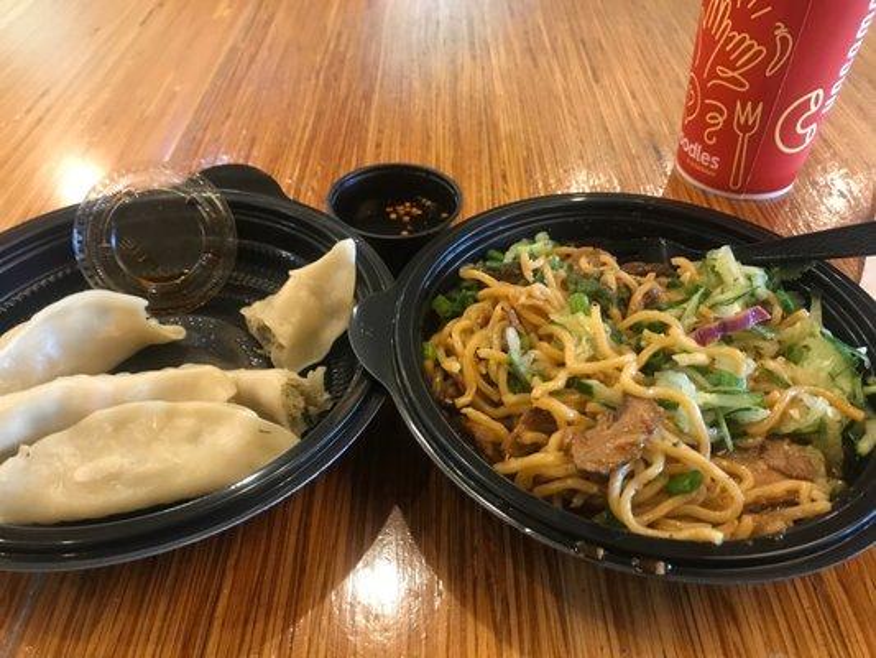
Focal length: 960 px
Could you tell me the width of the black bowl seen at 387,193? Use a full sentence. The black bowl seen at 387,193 is approximately 6.0 cm in width.
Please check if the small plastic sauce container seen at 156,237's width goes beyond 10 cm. nope
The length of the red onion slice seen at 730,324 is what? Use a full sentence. Lengthwise, the red onion slice seen at 730,324 comes in at around 2.9 cm.
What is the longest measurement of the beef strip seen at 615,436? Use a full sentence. The length of the beef strip seen at 615,436 is about 3.3 cm.
